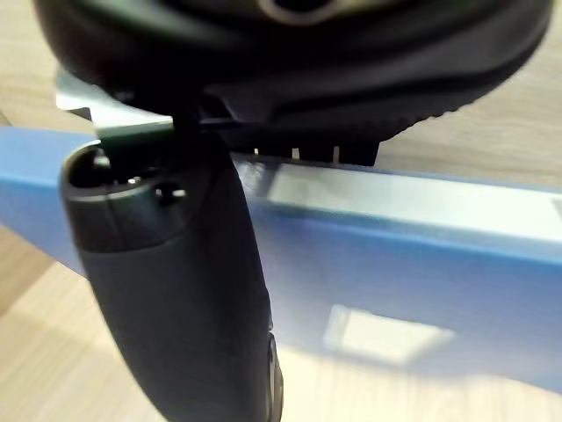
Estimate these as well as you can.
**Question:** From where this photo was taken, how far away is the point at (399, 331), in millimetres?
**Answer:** 154 mm.

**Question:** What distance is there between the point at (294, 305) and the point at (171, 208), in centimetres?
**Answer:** 11.8 cm.

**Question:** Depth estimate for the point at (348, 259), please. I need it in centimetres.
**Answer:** 9.0 cm.

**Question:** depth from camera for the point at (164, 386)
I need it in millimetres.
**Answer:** 61 mm.

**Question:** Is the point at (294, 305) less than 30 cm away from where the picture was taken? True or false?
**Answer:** True.

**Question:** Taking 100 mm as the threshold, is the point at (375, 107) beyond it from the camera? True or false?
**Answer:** False.

